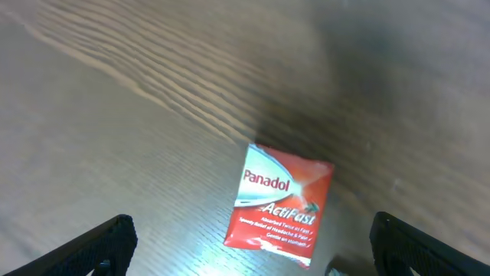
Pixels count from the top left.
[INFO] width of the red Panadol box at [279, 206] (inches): 2.6
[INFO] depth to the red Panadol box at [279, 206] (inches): 7.5
